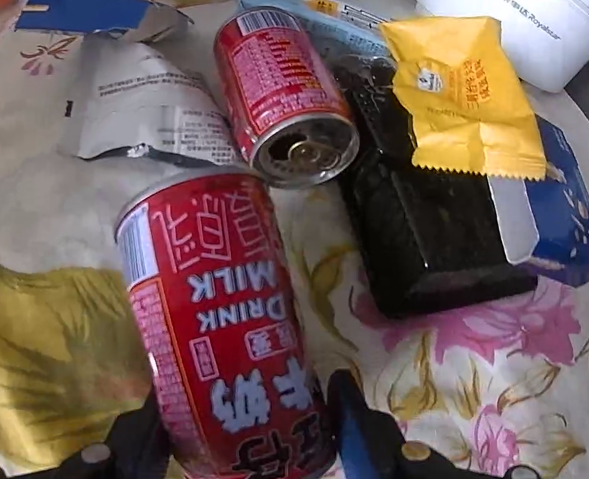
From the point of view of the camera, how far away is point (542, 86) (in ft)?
1.005

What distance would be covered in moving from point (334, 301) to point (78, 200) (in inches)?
4.73

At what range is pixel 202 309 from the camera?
0.085 meters

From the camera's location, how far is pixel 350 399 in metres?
0.096

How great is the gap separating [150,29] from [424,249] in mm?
157

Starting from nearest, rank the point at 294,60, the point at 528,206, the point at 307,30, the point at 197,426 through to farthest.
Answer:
the point at 197,426 < the point at 528,206 < the point at 294,60 < the point at 307,30

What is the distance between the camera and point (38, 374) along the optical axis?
0.112 m

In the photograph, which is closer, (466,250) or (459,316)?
(466,250)

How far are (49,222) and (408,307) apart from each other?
157 millimetres

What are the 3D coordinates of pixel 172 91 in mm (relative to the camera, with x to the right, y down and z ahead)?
(-53, -69, 160)

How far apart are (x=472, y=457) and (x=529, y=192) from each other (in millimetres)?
117

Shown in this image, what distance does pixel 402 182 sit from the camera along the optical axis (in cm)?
14.9

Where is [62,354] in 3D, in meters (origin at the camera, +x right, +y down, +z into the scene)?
(-0.086, 0.041, 0.118)

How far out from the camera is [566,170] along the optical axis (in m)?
0.155

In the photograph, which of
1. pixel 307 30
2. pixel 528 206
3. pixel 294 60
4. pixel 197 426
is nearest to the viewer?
pixel 197 426

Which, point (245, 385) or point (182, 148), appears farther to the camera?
point (182, 148)

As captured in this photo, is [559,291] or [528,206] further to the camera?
[559,291]

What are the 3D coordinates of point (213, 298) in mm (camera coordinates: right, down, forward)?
(-19, 13, 85)

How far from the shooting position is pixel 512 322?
173mm

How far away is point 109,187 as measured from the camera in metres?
0.156

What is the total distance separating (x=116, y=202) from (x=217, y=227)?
0.288 ft

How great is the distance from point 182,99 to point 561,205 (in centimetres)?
17.6

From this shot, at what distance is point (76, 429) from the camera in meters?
0.107
